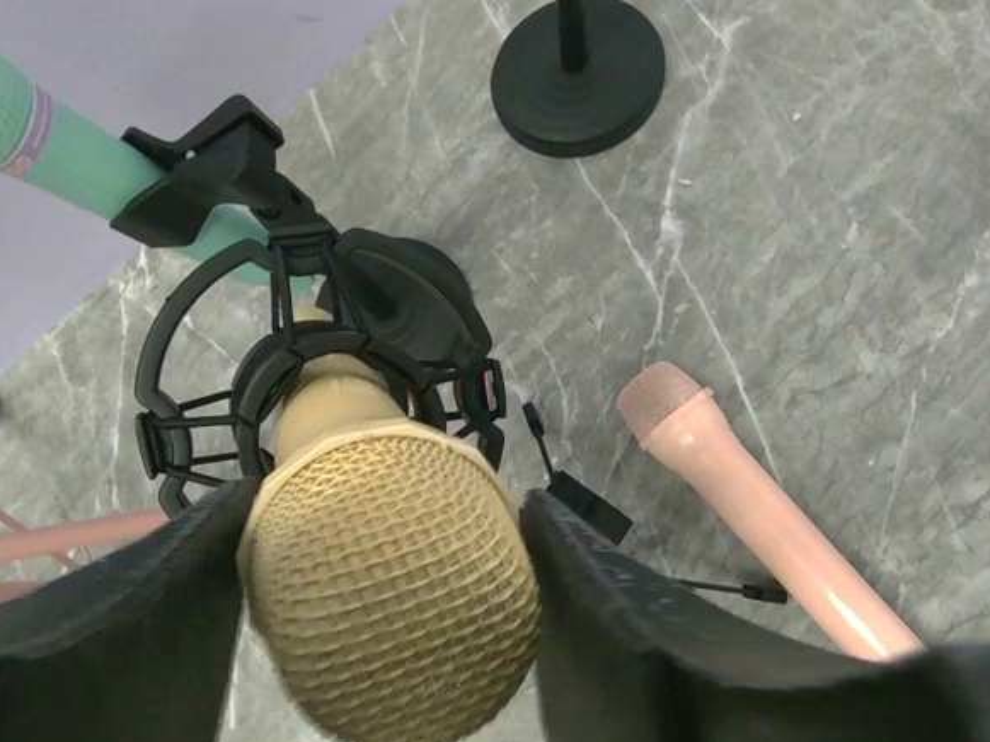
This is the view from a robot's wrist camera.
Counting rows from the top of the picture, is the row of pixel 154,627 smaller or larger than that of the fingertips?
larger

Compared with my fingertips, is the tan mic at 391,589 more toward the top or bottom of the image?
bottom

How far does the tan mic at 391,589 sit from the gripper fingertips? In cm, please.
4.0 cm

